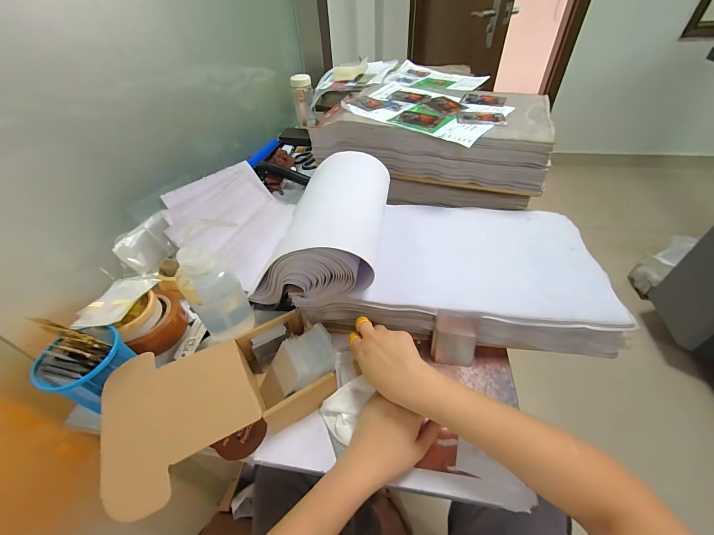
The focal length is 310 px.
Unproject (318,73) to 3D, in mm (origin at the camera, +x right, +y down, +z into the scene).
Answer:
(-144, -730, 1157)

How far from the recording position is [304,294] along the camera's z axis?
45.0cm

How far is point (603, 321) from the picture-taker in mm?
406

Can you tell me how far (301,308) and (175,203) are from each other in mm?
288

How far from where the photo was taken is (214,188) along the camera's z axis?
58.1cm

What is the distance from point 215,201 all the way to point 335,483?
497 mm

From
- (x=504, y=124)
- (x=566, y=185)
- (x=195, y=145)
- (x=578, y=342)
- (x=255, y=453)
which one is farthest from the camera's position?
(x=566, y=185)

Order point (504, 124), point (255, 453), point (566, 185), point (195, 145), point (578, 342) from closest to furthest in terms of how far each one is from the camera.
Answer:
point (255, 453) → point (578, 342) → point (504, 124) → point (195, 145) → point (566, 185)

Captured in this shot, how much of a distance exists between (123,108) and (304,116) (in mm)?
520

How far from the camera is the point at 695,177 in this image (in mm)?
1306

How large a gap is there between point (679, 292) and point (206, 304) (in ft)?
4.81

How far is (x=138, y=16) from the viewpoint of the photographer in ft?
5.09

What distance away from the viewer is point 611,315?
1.323 ft

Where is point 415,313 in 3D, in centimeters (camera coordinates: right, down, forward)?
(8.6, 6.8, 45.5)

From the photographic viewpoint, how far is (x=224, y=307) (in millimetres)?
487

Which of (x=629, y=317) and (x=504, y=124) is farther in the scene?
(x=504, y=124)

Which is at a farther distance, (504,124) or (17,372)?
(504,124)

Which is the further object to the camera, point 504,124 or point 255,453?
point 504,124

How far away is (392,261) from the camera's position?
19.87 inches

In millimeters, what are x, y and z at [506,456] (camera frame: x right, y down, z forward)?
(155, 196, 320)

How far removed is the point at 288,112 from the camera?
110.4 cm

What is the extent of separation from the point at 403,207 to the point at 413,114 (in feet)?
0.62

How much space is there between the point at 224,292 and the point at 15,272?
29.8cm
